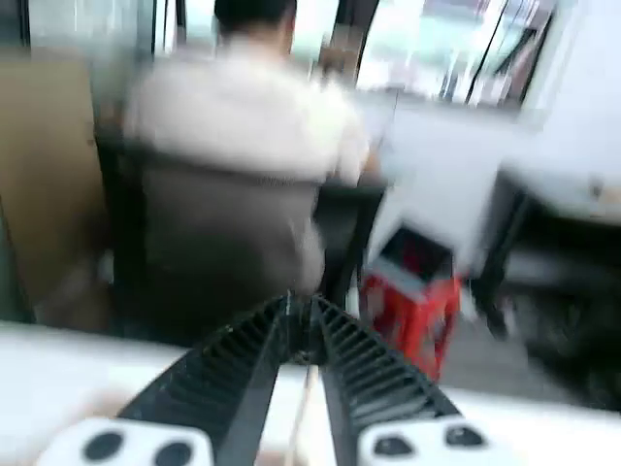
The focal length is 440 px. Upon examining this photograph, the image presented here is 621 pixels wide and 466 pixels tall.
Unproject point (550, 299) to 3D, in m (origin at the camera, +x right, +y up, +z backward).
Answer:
(1.134, -0.323, -2.153)

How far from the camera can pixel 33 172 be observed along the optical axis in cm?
101.6

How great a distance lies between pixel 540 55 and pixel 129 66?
165.7 centimetres

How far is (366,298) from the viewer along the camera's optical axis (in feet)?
4.788

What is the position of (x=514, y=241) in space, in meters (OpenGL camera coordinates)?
(0.891, -0.035, -1.999)

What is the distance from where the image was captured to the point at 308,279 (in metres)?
0.826

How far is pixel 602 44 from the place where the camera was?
71.60 inches

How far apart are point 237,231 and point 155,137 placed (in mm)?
206

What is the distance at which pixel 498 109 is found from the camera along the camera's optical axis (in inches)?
75.77

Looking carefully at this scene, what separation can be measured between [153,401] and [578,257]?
2.347 m

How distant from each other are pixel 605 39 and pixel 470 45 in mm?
552

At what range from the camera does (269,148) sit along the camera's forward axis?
0.749 metres

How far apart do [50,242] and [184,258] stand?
0.554m

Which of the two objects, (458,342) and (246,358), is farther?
(458,342)

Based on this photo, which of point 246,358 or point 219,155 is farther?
point 219,155

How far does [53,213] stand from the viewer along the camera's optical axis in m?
1.115

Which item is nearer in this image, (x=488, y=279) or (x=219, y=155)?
(x=219, y=155)

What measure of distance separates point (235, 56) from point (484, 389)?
140.2cm

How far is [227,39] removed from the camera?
0.776 metres

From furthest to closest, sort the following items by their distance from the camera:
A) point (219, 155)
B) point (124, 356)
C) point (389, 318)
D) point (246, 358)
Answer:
point (389, 318) > point (219, 155) > point (124, 356) > point (246, 358)

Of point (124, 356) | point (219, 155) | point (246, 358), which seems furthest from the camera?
point (219, 155)

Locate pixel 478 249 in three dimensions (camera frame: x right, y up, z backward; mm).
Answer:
(789, -81, -2164)

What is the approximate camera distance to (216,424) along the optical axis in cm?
8.2
